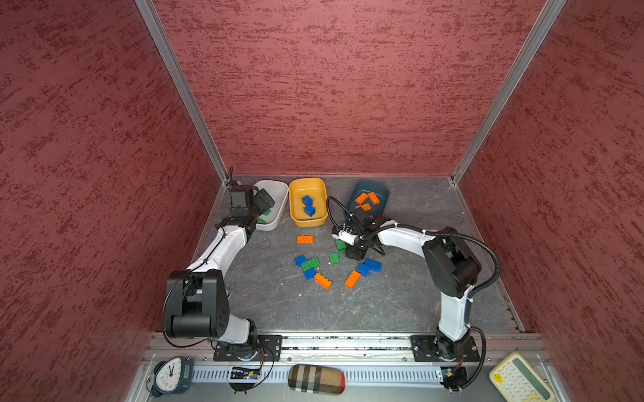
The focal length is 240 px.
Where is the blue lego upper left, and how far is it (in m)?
(307, 200), 1.117 m
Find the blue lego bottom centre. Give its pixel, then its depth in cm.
(310, 210), 107.2 cm
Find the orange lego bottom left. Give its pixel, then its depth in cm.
(323, 281), 87.0 cm
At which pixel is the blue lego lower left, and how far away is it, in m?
(309, 274), 0.908 m
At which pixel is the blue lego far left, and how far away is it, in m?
(301, 259), 0.947 m
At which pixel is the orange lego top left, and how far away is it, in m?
(300, 239), 0.996 m
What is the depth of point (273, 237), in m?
1.014
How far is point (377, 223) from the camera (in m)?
0.723
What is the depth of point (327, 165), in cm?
122.2
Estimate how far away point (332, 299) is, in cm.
85.3
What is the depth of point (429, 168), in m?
1.238
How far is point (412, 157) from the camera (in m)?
1.185
